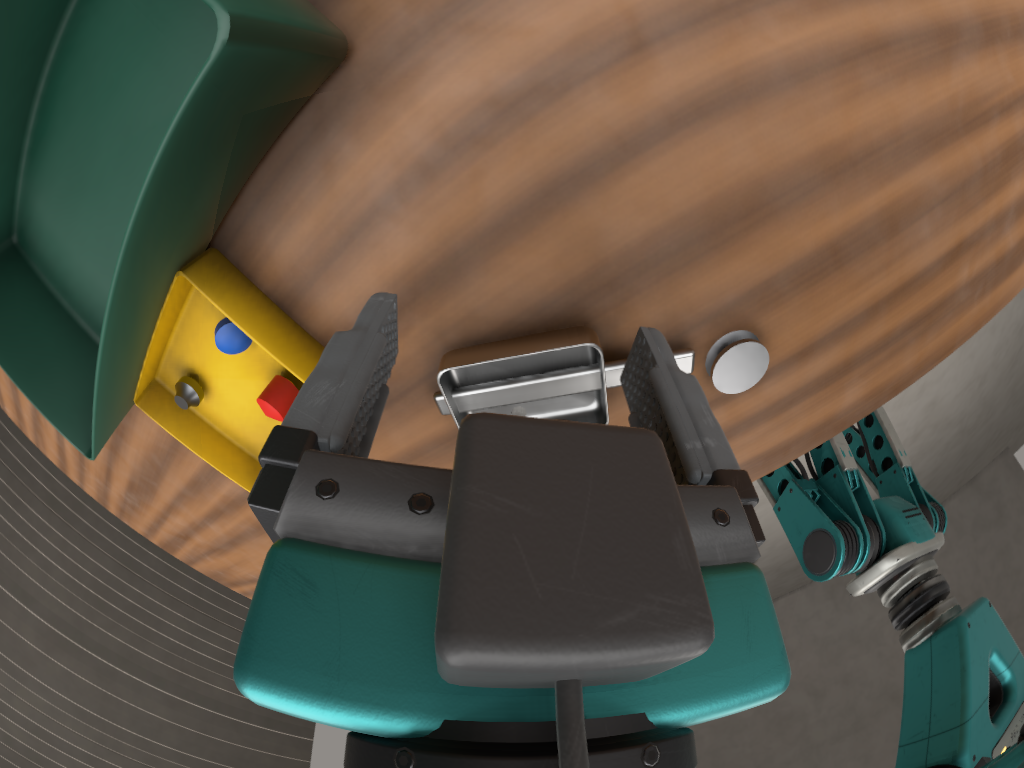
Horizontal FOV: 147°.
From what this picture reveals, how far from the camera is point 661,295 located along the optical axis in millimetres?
178

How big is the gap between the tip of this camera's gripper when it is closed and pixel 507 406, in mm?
72

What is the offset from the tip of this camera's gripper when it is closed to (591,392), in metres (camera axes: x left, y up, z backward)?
(-0.042, -0.023, -0.058)

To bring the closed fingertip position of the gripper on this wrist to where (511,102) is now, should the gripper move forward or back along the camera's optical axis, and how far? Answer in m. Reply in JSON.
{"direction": "back", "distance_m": 0.033}

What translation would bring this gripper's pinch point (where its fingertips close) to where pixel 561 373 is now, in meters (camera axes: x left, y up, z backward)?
(-0.023, -0.013, -0.041)

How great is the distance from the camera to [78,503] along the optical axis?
1.28 metres

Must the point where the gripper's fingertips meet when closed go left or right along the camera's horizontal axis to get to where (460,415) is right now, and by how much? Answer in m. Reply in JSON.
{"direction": "left", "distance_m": 0.030}

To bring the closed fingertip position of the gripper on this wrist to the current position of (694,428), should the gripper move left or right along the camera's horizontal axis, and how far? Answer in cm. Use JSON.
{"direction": "right", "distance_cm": 5.2}

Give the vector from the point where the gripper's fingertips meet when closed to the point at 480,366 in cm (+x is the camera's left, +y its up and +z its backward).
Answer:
(1.8, -0.9, -4.7)

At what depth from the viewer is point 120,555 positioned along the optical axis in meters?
1.41

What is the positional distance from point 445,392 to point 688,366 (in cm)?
12.5

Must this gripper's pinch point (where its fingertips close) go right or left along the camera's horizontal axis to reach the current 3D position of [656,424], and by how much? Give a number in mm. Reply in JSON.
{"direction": "right", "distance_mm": 47}

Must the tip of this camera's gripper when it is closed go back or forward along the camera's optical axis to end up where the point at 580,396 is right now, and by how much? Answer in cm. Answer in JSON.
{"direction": "forward", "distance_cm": 6.0}

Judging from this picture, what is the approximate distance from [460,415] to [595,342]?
3.31 inches

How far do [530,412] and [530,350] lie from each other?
0.181 feet

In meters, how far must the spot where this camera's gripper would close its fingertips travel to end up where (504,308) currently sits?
0.03

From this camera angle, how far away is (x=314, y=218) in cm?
15.2

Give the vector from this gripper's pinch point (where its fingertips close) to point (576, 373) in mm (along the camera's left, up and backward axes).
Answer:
(-30, -13, -40)

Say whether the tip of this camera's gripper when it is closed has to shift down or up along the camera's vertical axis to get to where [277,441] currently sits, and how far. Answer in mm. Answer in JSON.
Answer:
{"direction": "down", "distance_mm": 32}

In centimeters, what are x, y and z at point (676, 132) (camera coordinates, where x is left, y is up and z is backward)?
(-6.6, 10.1, -12.8)
